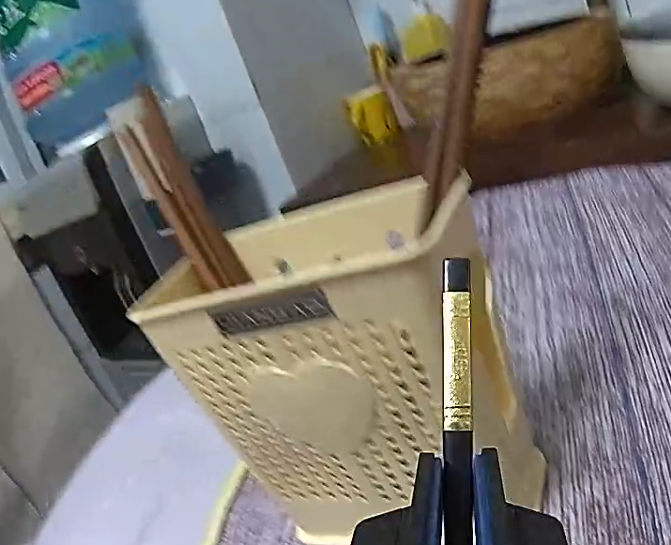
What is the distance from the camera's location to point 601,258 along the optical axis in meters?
0.419

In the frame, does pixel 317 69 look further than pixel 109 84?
Yes

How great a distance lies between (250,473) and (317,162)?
2.711ft

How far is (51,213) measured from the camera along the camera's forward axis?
992mm

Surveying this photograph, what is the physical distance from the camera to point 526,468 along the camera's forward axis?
9.65 inches

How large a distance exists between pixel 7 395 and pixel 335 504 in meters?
1.029

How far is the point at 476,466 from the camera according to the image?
112mm

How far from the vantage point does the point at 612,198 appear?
50.2cm

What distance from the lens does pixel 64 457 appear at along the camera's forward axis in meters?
1.102

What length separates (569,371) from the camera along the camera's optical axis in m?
0.321

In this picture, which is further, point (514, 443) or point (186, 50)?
point (186, 50)

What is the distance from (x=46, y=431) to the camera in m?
1.079

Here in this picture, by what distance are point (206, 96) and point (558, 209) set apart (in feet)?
2.489

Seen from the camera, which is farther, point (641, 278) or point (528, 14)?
point (528, 14)

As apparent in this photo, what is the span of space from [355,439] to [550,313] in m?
0.214

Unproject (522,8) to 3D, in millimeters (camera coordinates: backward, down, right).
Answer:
(-1054, -551, 356)

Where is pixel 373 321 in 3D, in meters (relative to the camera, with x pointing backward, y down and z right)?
(-0.192, 0.016, 0.012)
